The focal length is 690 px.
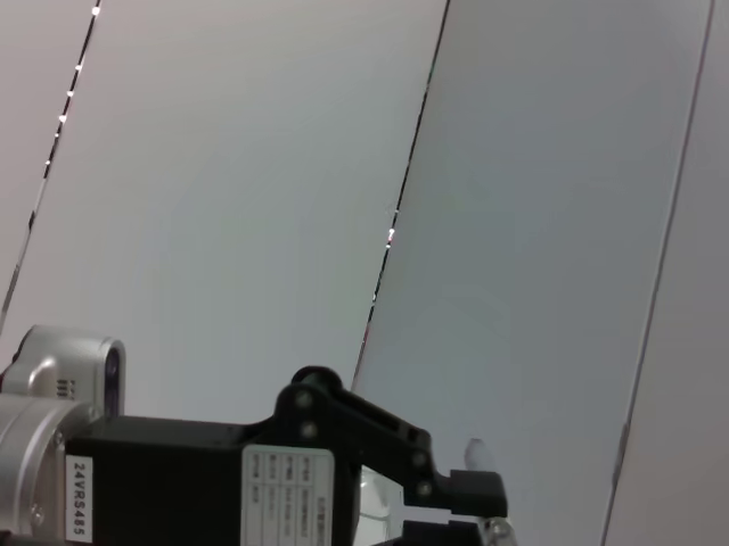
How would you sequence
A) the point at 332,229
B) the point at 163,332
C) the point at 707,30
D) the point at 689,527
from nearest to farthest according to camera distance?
the point at 689,527 → the point at 707,30 → the point at 163,332 → the point at 332,229

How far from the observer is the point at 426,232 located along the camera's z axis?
833 mm

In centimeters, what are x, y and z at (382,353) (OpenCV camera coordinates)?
(1.2, 9.7, 84.4)

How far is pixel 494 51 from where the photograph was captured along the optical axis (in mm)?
813

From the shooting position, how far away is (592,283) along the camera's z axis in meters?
0.606

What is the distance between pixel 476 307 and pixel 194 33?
1.383 feet

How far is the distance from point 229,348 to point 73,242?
202mm

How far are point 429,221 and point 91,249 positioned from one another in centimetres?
37.9

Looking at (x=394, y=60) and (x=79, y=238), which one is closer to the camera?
(x=79, y=238)

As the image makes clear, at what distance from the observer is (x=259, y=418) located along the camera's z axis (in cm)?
81.6

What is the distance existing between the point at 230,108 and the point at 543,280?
0.391m

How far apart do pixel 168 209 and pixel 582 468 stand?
0.486 metres

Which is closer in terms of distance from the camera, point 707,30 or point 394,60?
point 707,30

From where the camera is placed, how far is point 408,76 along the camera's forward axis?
894mm

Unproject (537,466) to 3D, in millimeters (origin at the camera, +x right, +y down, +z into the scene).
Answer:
(144, 168, 605)

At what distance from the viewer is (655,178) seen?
582 millimetres

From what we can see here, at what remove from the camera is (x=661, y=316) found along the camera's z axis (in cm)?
54.4

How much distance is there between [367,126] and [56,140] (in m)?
0.358

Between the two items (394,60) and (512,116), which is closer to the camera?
(512,116)

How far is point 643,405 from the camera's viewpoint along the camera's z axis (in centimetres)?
53.7

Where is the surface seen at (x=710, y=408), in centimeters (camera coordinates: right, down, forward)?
(23.9, 9.5, 49.4)

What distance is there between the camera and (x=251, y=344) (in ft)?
2.632

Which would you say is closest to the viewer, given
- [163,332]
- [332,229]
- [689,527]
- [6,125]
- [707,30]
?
[689,527]
